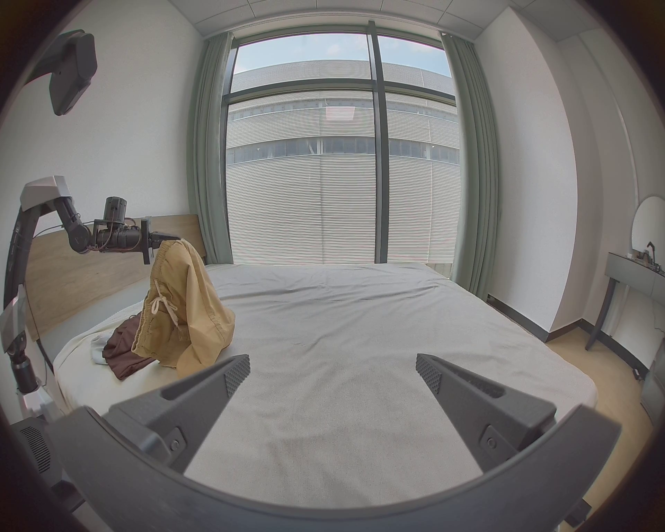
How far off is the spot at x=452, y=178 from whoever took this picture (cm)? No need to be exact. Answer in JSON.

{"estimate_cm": 132}

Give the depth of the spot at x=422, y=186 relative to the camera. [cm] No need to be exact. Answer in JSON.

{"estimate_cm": 136}

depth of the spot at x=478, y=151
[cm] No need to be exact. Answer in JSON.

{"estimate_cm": 112}

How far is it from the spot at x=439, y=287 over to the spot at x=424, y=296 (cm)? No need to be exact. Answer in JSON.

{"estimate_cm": 18}

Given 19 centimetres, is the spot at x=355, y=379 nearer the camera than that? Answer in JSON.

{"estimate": false}

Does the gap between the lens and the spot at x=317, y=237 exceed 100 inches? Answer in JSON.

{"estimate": false}

